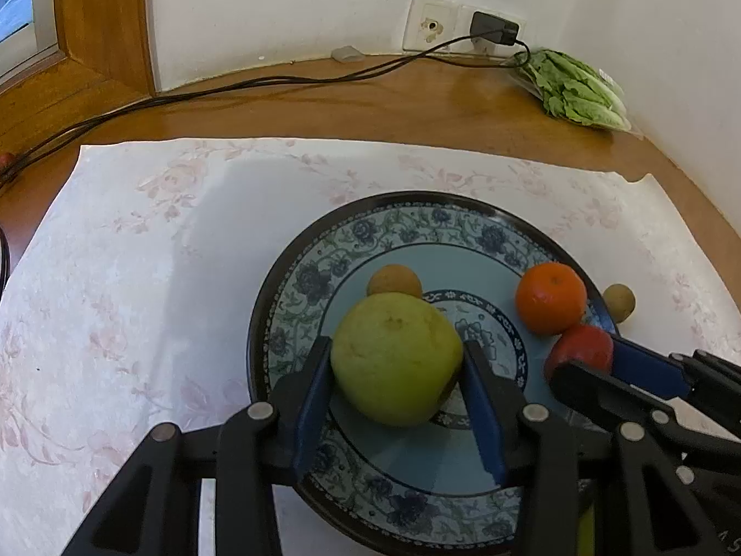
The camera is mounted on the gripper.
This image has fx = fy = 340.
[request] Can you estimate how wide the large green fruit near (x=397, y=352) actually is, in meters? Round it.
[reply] 0.04 meters
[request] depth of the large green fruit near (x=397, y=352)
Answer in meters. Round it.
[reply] 0.10 meters
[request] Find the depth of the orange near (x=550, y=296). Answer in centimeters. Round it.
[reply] 14 centimeters
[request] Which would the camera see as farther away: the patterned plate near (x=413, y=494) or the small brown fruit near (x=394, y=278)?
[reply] the small brown fruit
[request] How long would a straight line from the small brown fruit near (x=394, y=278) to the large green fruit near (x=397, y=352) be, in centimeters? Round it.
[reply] 4 centimeters
